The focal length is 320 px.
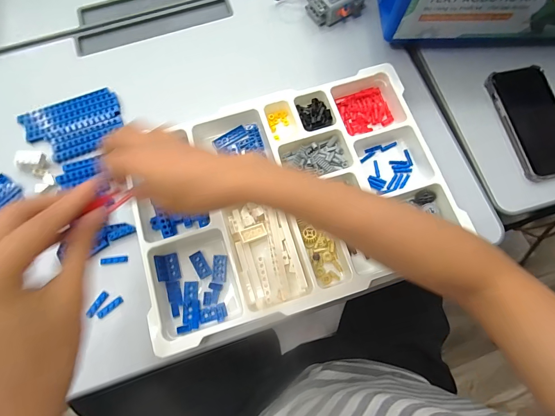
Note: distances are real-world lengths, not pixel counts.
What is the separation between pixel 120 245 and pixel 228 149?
0.594 ft

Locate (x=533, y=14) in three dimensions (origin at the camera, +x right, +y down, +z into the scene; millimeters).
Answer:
(332, -250, 410)

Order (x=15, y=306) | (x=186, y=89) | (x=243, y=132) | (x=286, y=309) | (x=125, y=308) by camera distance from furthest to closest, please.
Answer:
1. (x=186, y=89)
2. (x=243, y=132)
3. (x=125, y=308)
4. (x=286, y=309)
5. (x=15, y=306)

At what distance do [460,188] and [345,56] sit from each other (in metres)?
0.257

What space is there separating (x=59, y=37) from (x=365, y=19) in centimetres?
46.4

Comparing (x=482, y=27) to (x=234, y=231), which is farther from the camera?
(x=482, y=27)

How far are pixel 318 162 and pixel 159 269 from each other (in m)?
0.234

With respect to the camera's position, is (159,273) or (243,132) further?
(243,132)

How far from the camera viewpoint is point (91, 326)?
361 millimetres

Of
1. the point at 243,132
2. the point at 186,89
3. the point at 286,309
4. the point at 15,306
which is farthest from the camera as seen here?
the point at 186,89

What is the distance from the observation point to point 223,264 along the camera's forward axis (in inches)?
15.06

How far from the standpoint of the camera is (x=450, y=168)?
437 millimetres

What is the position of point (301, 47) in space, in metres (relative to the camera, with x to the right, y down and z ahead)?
(0.037, -0.249, 0.492)

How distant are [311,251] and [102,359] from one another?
0.864ft

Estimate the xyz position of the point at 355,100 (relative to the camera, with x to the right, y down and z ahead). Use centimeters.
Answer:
(10.8, -14.8, 43.8)

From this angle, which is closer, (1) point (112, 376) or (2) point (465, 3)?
(1) point (112, 376)

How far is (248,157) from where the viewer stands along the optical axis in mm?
272

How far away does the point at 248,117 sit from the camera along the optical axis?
425mm

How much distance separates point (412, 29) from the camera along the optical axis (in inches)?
16.77

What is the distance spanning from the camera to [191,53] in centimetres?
49.1

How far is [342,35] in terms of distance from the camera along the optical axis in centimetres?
48.5

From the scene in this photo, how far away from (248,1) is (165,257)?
407 mm

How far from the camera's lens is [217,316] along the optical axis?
14.55 inches
